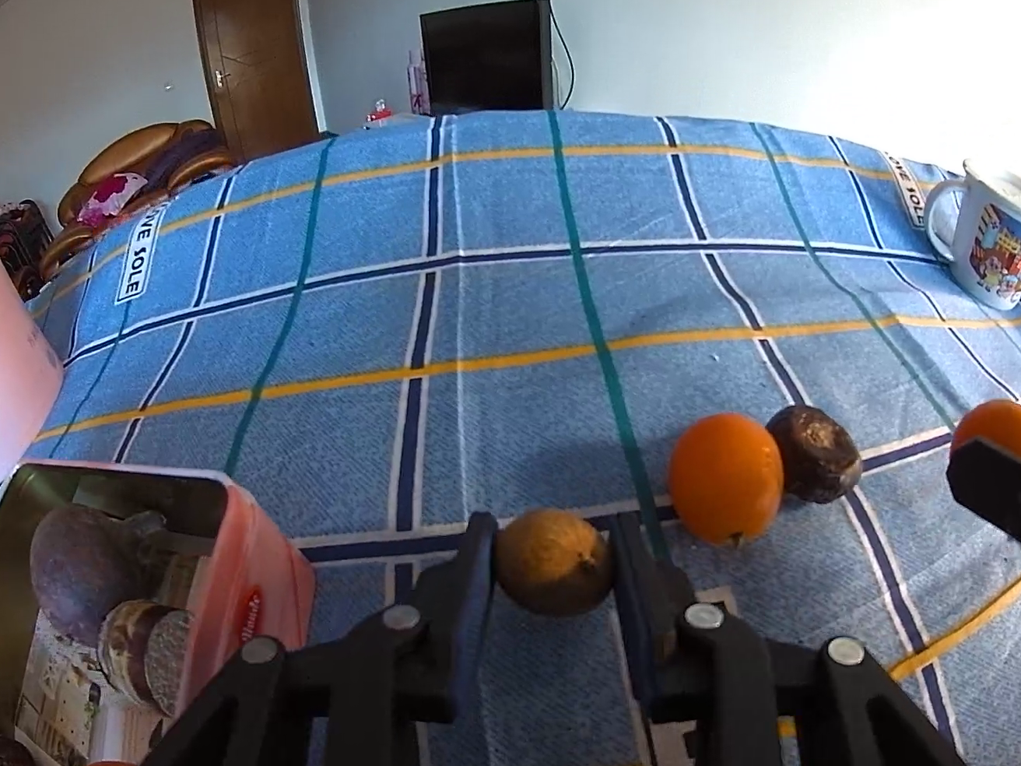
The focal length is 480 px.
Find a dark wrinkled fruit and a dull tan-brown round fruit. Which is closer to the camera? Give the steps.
Dark wrinkled fruit: pixel (814, 453), depth ≈ 13.4 cm
Dull tan-brown round fruit: pixel (555, 572), depth ≈ 9.9 cm
Compare the depths: 9.9 < 13.4
Answer: dull tan-brown round fruit
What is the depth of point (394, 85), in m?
2.204
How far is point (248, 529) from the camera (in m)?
0.098
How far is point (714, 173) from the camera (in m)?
0.274
